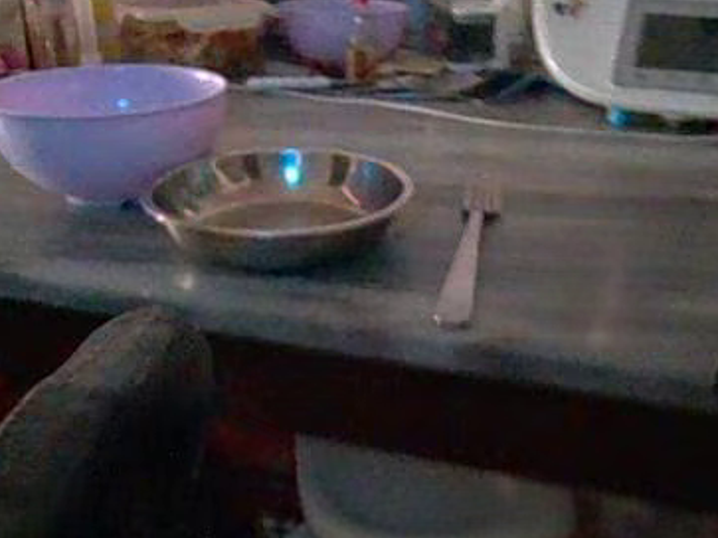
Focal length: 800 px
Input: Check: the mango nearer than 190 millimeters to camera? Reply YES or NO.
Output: The camera can't see the mango from here.
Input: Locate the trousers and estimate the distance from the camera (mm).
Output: I can't tell, because I don't see any trousers.
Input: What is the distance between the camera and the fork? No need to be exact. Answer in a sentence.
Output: The estimated depth of the fork from the camera is 417 millimeters.
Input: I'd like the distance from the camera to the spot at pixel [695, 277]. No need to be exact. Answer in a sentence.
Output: The spot at pixel [695, 277] sits 388 millimeters from the camera.
